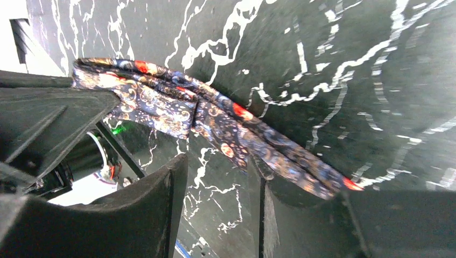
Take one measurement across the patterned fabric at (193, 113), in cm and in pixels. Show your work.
True span ≈ 19.5 cm
Endpoints: (74, 65), (338, 172)
Apparent span = sqrt((338 - 74)^2 + (172 - 65)^2) = 285 px
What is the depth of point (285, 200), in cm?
7.2
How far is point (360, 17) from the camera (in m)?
0.114
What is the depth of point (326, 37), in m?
0.127
